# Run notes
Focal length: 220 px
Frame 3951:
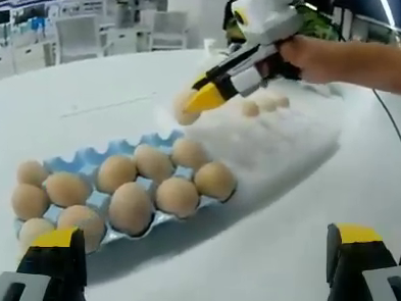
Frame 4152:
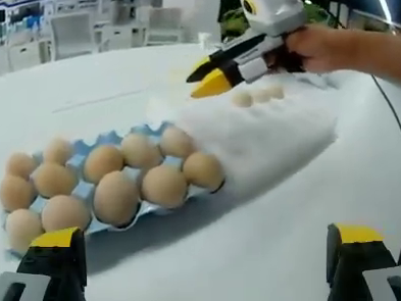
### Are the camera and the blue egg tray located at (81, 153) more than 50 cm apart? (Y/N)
N.

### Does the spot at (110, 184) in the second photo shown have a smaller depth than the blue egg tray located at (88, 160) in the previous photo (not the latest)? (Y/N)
Y.

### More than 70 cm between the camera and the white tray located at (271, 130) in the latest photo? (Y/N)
N.

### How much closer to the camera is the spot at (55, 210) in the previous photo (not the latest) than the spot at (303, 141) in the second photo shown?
13.8 cm.

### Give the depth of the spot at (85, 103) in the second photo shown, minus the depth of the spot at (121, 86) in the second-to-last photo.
-14.1 cm.

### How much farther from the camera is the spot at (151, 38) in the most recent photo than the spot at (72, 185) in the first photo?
228.4 cm.

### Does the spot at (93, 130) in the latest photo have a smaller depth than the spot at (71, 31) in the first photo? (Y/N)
Y.

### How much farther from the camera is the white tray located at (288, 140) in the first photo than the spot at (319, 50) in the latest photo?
10.2 cm.

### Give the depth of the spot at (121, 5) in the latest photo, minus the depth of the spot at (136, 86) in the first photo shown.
206.0 cm.

